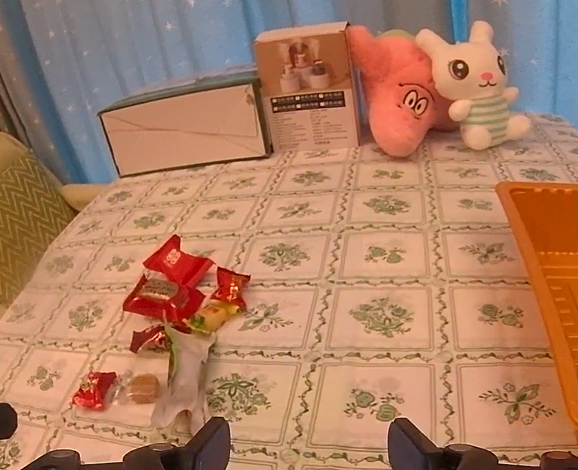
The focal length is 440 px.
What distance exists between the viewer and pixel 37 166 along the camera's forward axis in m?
1.302

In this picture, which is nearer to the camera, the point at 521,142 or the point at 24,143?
the point at 521,142

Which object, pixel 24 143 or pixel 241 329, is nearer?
pixel 241 329

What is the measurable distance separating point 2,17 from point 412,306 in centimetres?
155.1

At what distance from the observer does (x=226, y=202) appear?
59.0 cm

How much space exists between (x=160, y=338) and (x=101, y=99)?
1132 mm

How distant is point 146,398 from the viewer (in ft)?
1.077

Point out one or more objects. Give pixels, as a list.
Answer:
- orange tray (539, 241)

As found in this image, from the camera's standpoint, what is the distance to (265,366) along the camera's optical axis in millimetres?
342

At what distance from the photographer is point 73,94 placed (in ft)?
4.216

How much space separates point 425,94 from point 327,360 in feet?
1.511

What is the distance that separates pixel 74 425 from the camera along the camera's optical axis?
320 mm

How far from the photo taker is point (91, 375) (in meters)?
0.343

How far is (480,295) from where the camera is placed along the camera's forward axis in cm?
36.5

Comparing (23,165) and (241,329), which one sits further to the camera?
(23,165)

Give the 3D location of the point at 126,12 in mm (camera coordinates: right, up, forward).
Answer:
(-425, 607, 1042)

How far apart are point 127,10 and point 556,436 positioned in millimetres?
1240

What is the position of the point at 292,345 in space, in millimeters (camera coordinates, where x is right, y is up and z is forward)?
(3, -89, 356)
